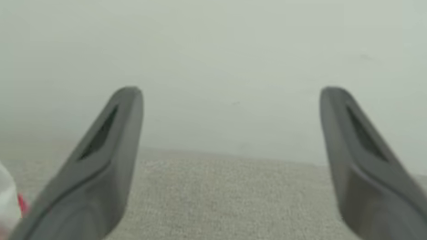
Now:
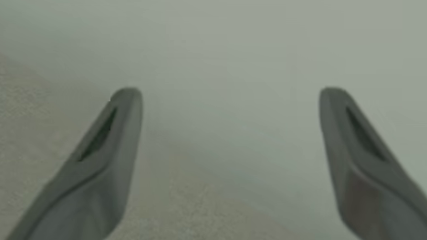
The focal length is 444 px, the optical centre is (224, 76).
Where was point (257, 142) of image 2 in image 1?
[188, 117]
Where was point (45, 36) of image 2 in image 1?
out of view
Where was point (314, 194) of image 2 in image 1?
[250, 139]
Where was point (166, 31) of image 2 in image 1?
[75, 56]
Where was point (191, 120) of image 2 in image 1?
hidden
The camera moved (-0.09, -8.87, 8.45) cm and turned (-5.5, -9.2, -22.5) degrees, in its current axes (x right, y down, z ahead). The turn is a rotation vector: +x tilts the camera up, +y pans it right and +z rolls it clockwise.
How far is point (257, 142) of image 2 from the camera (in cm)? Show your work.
Match in image 1: (188, 117)
Lens distortion: small
Without the rotation = (188, 117) rotated by (5.5, 9.2, 22.5) degrees = (253, 72)
Shift in y = 72 − 142 = -70 px
Pixels from centre = 72 − 76 = -4 px
Depth = (focal length × move down − pixels from centre × move ahead) ÷ shift = (444 × (-8.87) − (-4) × 8.45) ÷ (-70) = (-3938.28 − (-33.8)) ÷ (-70) = -3904.48 ÷ (-70) = 55.8 cm
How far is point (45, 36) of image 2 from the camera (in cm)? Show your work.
Match in image 1: out of view, so can't triangulate
Estimated depth ≈ 61.9 cm
